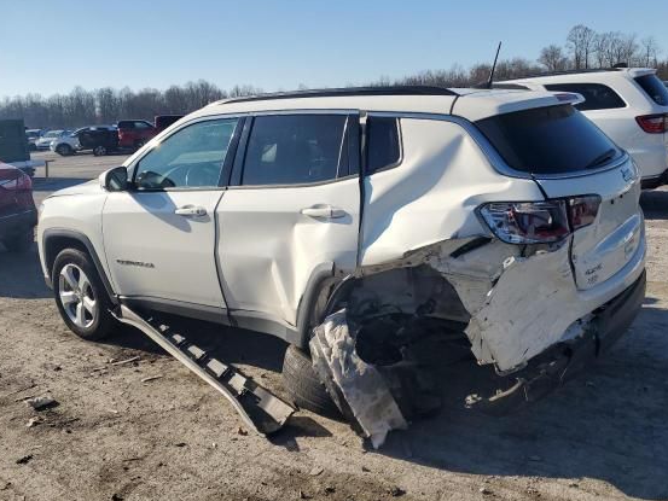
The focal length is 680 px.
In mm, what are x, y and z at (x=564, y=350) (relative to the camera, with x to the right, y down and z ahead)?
(1153, 501, 3394)

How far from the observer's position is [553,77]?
989 cm

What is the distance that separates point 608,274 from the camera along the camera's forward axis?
3.63 meters

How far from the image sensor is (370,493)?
3346 millimetres

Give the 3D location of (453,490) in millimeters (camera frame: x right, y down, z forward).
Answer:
(581, 1167, 3322)

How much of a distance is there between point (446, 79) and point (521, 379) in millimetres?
28461

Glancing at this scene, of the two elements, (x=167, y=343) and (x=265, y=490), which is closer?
(x=265, y=490)

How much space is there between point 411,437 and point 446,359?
48cm

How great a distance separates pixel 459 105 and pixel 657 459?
2082mm

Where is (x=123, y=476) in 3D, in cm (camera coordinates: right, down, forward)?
(-111, 119, 365)

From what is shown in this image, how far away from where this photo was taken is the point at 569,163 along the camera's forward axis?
357 cm

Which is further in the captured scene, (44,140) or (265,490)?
(44,140)

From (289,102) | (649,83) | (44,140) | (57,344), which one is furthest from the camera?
(44,140)

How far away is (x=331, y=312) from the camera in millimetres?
3905

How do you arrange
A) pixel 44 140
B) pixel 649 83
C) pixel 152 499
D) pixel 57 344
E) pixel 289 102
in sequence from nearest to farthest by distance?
pixel 152 499 → pixel 289 102 → pixel 57 344 → pixel 649 83 → pixel 44 140

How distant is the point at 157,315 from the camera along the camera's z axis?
5538mm

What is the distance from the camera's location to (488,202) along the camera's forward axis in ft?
10.8

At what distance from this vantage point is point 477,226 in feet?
10.7

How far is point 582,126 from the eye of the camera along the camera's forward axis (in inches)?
161

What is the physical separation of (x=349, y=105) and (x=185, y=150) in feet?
4.65

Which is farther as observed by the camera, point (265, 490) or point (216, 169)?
point (216, 169)

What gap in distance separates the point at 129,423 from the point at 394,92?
256 cm

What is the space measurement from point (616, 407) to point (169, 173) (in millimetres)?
3312
